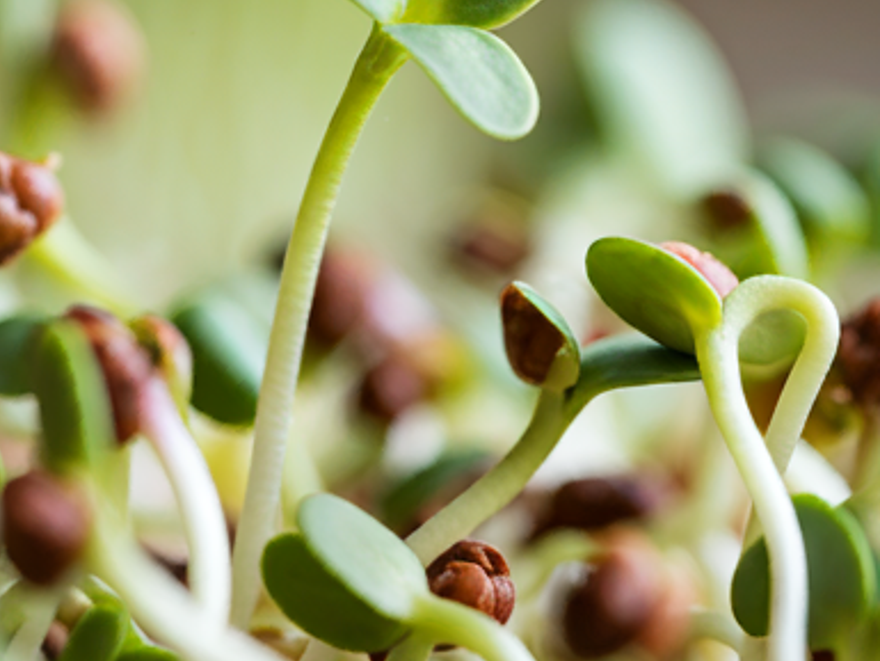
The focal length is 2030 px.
the pale green stem at (296, 319) to the white stem at (780, 547) straight line (m): 0.014
